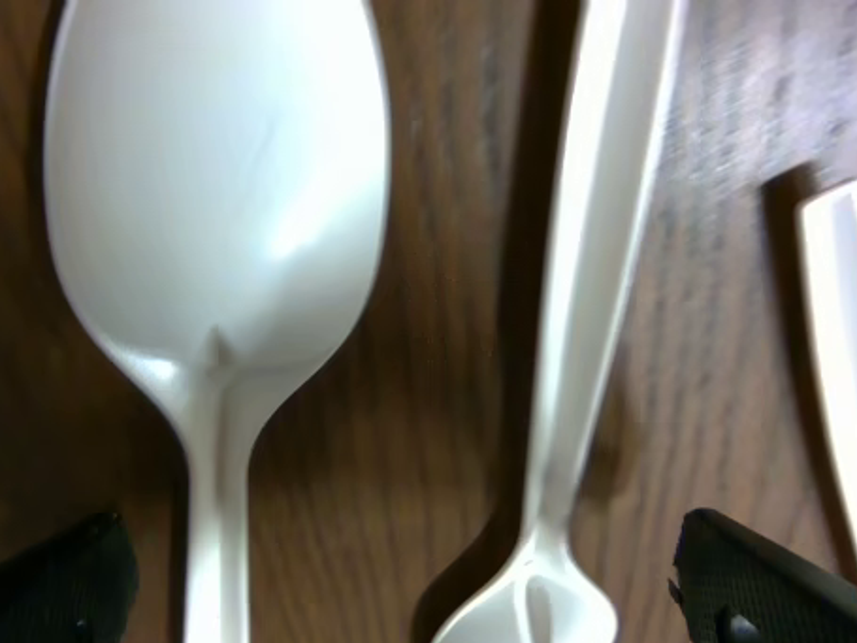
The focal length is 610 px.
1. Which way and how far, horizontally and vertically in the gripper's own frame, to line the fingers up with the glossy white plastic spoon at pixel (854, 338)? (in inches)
Shift 2.8in right and 1.3in up.
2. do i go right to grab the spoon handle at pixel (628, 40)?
Yes
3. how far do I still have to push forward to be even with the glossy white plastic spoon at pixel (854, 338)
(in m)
0.013m ahead.
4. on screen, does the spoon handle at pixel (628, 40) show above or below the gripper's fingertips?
The spoon handle at pixel (628, 40) appears above the gripper's fingertips in the photo.
